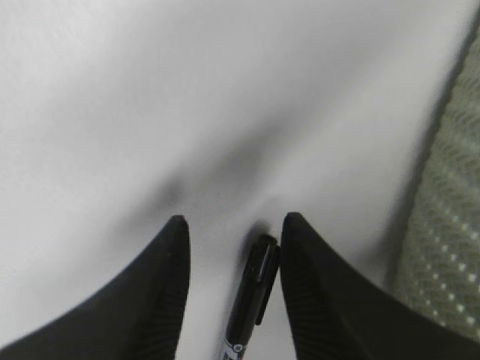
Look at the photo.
Query: How long is a straight line from the fingertips to the pen (cm)? Round it. Format: JSON
Result: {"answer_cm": 3}
